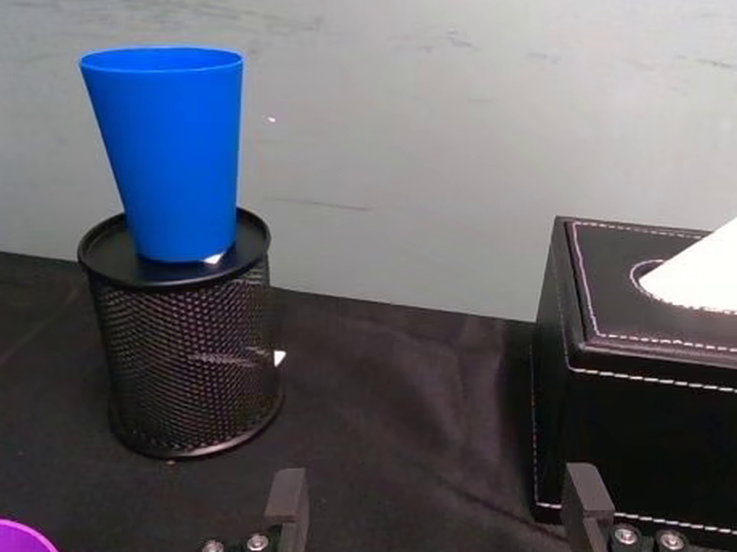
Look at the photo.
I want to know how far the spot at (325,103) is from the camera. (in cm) about 65.0cm
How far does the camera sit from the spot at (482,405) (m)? about 0.339m
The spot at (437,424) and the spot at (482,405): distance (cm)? about 3.0cm
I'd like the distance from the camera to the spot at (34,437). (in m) about 0.312m
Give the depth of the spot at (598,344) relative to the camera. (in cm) about 23.0cm
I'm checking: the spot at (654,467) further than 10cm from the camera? yes
